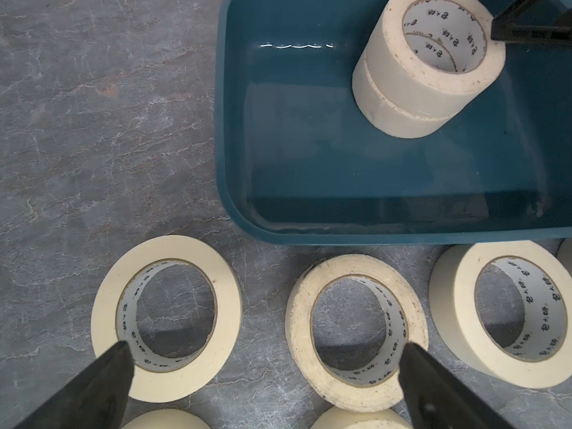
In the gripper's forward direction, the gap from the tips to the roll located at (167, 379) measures 64mm.
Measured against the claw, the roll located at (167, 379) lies left.
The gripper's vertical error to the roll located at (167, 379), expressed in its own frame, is 116mm down.
